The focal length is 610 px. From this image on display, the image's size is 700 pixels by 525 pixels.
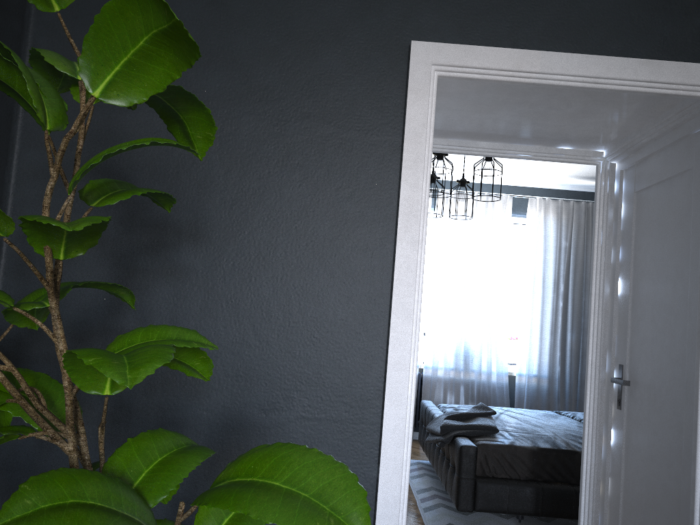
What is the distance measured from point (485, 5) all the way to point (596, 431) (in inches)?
80.0

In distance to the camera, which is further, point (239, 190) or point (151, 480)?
point (239, 190)

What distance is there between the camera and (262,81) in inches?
84.6

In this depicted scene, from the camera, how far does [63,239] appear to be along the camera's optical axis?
985mm

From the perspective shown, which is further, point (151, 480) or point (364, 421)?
point (364, 421)

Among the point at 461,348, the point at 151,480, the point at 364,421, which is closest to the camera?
the point at 151,480

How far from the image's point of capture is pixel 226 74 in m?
2.15

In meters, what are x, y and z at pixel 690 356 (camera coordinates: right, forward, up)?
(1.29, 2.29, -0.32)

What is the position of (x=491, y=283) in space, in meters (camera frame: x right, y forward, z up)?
(1.54, 6.61, -0.12)

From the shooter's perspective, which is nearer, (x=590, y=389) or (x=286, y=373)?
(x=286, y=373)

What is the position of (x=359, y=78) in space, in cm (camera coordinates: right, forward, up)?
(3, 215, 69)

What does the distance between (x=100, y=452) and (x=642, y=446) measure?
7.67ft

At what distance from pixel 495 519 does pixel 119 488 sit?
374cm

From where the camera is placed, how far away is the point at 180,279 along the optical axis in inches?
82.6

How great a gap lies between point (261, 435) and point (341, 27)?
146cm

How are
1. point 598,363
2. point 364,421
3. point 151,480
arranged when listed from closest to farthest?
point 151,480 → point 364,421 → point 598,363

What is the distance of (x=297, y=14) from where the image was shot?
2.17m

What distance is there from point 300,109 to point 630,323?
182 centimetres

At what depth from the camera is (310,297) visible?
6.88ft

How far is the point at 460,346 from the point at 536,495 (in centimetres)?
289

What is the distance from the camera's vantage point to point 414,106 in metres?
2.11

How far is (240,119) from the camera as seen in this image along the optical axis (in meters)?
2.14

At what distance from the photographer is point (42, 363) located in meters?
2.07
